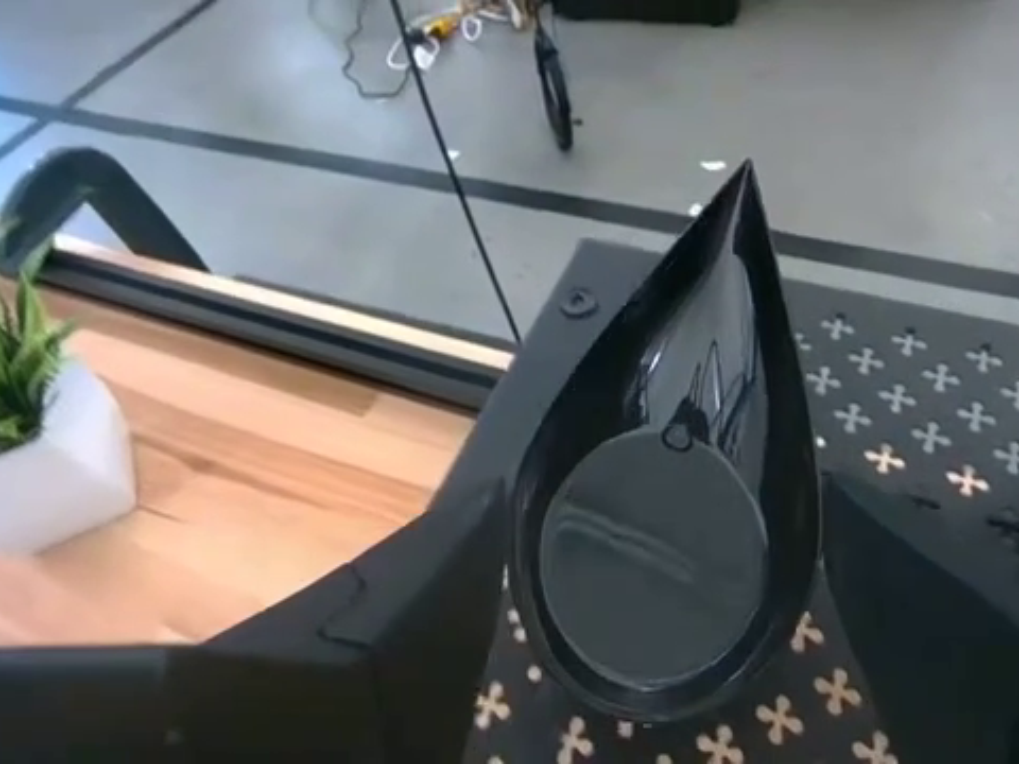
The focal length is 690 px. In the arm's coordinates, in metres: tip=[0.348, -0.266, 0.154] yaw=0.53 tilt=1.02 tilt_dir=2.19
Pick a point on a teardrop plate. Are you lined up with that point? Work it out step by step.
Teardrop plate: pixel (663, 478)
Where the gripper would land if lowered straight down: (670, 502)
Offset right in the picture ≈ -0.001 m
Offset up in the picture ≈ 0.003 m
Picture right, in the arm's axes = (cos(yaw), sin(yaw)) = (cos(0.53), sin(0.53)) = (0.863, 0.506)
Picture up, in the arm's axes = (-sin(yaw), cos(yaw)) = (-0.506, 0.863)
Move = offset right × picture right + offset up × picture up = -0.001 × (0.863, 0.506) + 0.003 × (-0.506, 0.863) = (-0.002, 0.002) m
Goal = tip + move = (0.348, -0.266) + (-0.002, 0.002) = (0.346, -0.264) m
Distance to move = √((-0.002)² + 0.002²) = 0.003 m
Lined up (within 0.02 m)? 0.003 < 0.02, so yes
